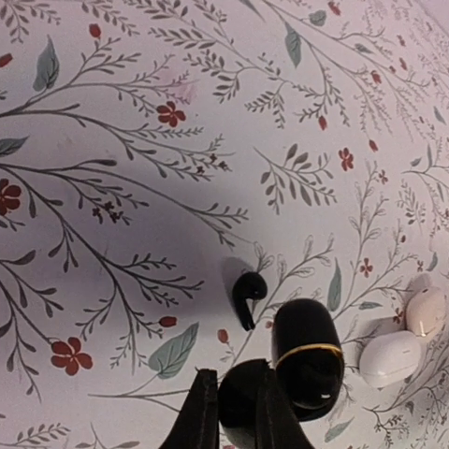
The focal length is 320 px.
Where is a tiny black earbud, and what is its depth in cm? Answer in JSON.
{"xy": [250, 285], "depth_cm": 16.3}
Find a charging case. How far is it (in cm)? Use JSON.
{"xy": [391, 357], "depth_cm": 19.2}
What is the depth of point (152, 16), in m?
0.153
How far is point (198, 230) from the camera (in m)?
0.157
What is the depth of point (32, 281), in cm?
11.6
